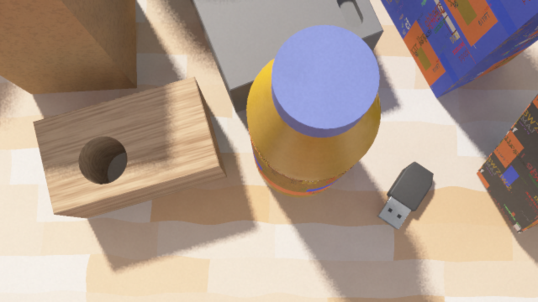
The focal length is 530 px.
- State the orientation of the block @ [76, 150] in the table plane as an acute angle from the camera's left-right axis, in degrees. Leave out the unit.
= 16
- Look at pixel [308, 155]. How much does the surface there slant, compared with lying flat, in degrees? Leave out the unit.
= 68
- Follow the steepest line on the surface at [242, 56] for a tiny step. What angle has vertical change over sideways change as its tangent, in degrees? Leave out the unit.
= 0
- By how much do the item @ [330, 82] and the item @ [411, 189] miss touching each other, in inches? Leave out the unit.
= 1.0
